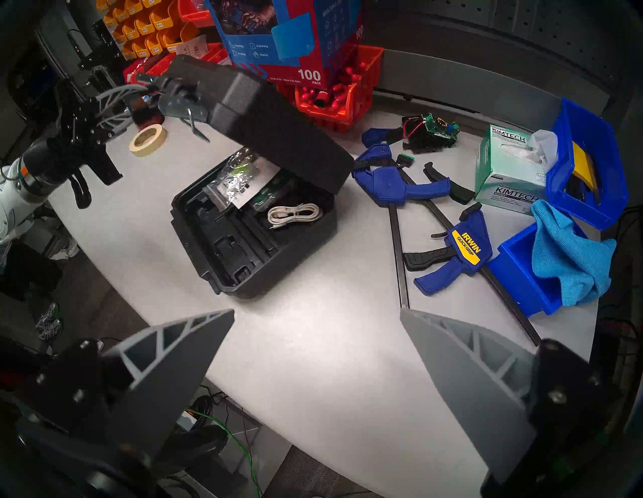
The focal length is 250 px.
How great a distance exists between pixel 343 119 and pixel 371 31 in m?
0.196

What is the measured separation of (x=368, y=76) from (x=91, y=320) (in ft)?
7.124

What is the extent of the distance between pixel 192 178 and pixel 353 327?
1.591ft

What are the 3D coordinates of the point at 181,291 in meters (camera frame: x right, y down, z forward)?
(-0.242, 0.080, 0.419)

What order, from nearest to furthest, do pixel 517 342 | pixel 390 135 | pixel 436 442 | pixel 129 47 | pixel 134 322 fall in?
pixel 436 442
pixel 517 342
pixel 390 135
pixel 129 47
pixel 134 322

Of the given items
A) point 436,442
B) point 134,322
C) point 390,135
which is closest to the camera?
point 436,442

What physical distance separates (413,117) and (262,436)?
49.50 inches

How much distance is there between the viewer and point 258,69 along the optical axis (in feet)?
1.247

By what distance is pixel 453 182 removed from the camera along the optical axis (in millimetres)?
409

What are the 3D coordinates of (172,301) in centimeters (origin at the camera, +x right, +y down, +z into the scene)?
(-25.9, 9.9, 41.4)

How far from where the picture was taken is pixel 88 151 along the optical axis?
9.34 inches

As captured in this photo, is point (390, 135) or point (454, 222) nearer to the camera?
point (454, 222)

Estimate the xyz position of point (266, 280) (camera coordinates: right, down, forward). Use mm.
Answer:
(-79, 52, 372)

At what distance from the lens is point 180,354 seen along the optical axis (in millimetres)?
72

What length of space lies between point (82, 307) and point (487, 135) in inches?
96.06

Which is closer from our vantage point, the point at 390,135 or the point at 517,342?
the point at 517,342

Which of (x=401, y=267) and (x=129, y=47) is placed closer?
(x=401, y=267)

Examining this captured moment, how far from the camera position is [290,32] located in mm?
297

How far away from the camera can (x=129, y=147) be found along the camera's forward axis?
0.634 meters

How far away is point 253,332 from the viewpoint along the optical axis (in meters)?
0.367

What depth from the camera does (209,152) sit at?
58.3cm

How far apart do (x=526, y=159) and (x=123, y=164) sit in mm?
961

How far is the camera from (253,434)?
3.108 feet
